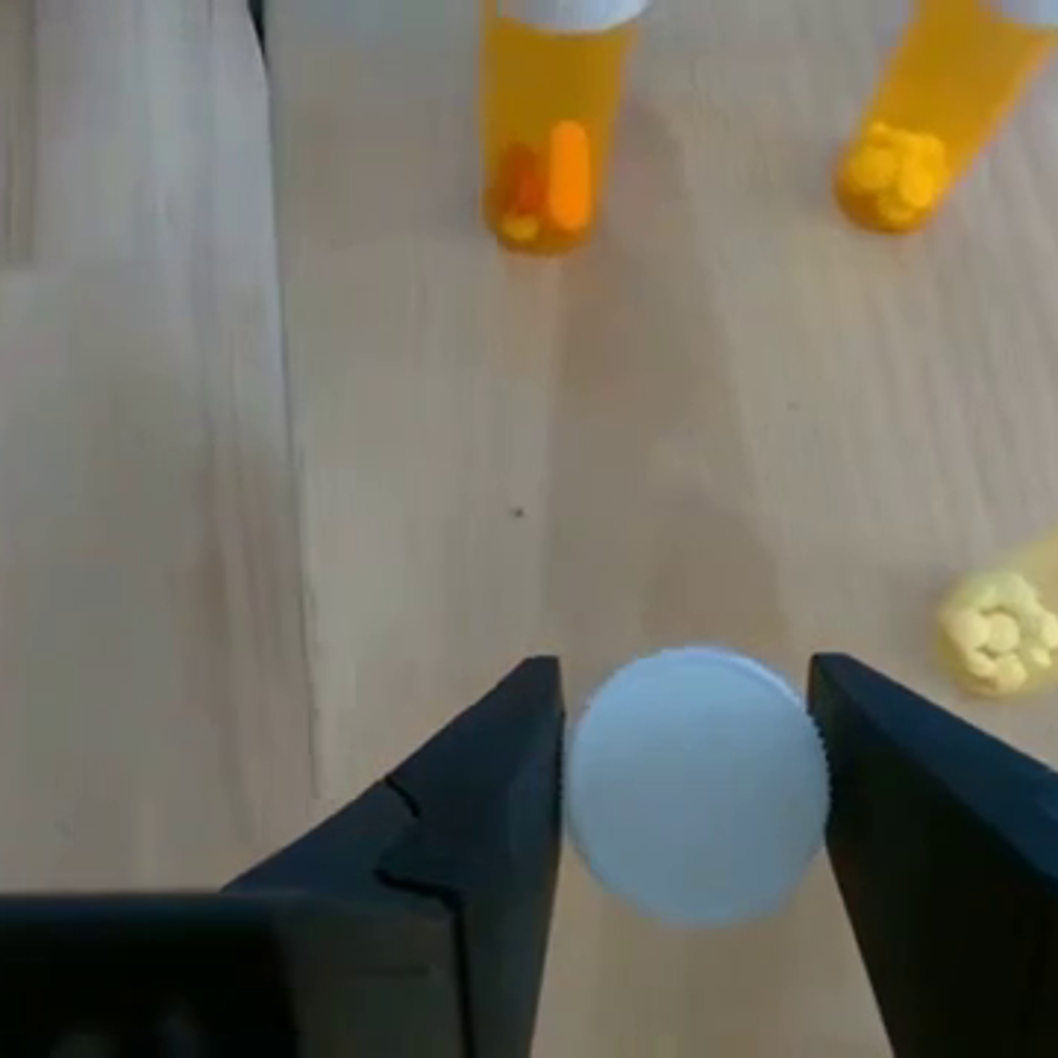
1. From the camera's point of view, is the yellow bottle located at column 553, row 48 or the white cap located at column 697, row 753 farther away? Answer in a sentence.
Between the white cap located at column 697, row 753 and the yellow bottle located at column 553, row 48, the greater distance from the camera belongs to the yellow bottle.
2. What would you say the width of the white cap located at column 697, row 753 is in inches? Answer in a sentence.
A grasp on the white cap located at column 697, row 753 requires a jaw opening of about 1.0 inches.
